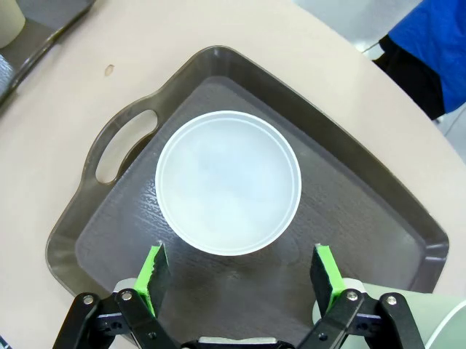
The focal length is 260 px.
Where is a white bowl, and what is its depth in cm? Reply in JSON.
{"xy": [228, 182], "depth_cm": 24.5}
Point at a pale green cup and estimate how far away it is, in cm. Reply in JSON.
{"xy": [429, 319], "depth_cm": 10.1}
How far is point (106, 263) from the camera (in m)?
0.226
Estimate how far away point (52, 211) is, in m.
0.229
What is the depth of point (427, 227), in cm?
26.6
